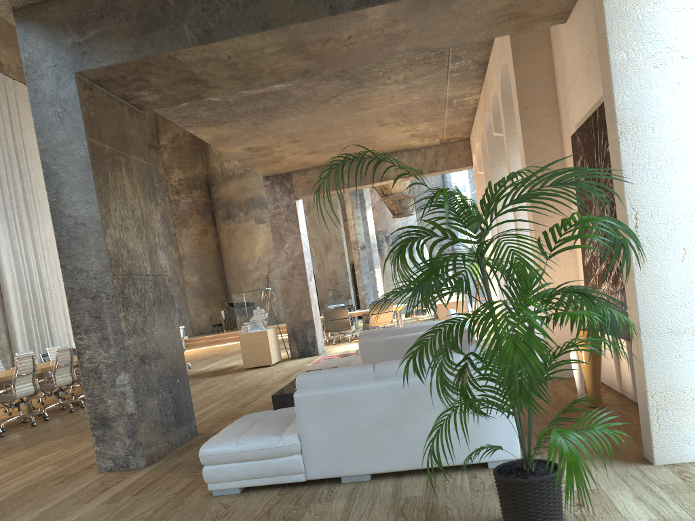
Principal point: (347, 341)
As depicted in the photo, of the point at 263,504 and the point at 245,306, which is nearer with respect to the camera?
the point at 263,504

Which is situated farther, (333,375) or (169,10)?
(169,10)

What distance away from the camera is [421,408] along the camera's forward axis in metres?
3.68

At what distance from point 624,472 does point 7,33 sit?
809 inches

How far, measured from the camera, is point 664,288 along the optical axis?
3.21m

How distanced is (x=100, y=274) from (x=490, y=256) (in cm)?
363

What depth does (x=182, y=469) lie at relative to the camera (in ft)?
15.7

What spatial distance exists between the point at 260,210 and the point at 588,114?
22276 mm

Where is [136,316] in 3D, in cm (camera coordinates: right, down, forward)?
(-184, -22, 522)

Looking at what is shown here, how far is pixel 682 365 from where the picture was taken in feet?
10.6

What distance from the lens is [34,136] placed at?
697 inches

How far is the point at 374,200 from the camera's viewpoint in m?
25.4

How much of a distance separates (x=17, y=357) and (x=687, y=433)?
323 inches

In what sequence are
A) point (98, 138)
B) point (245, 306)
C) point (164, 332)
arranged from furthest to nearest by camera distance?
point (245, 306) > point (164, 332) > point (98, 138)

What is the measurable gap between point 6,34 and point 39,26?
15886 mm

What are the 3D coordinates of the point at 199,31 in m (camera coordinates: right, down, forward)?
(-1.14, -2.39, 4.60)

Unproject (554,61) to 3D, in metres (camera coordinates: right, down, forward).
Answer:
(2.03, -2.73, 5.83)

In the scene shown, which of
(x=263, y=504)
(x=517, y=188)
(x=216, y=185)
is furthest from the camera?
(x=216, y=185)

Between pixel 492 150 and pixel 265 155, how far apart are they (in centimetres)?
402

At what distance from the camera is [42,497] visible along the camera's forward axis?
15.0 ft

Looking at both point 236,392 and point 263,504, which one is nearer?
point 263,504

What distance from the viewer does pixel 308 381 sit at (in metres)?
3.89

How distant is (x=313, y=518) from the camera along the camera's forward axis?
328cm
